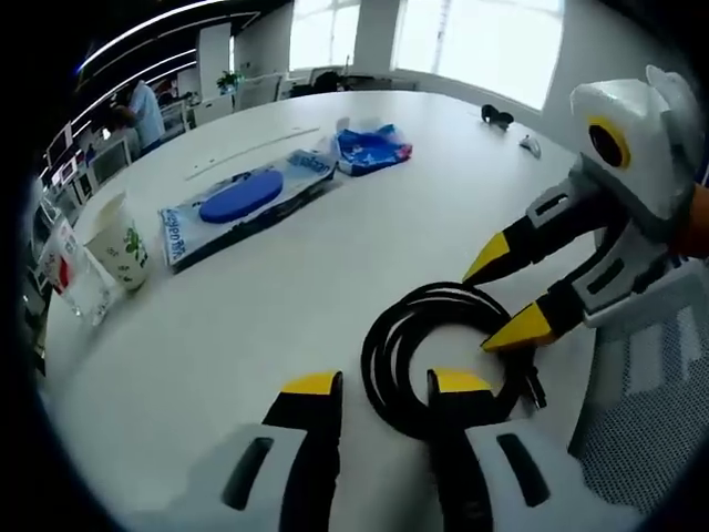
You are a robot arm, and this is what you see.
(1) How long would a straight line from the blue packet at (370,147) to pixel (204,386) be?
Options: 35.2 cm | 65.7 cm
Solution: 35.2 cm
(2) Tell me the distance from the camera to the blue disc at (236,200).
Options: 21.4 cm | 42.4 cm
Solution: 21.4 cm
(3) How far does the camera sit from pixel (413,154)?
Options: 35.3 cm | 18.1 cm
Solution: 35.3 cm
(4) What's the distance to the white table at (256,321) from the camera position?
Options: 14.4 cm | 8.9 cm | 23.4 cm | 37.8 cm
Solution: 14.4 cm
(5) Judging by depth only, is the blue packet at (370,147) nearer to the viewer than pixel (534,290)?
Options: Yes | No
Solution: No
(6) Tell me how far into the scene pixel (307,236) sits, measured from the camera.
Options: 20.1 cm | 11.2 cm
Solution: 20.1 cm
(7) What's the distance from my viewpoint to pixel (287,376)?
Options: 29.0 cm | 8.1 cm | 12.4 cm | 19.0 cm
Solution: 12.4 cm
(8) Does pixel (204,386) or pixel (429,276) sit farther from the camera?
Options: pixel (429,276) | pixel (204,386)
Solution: pixel (429,276)
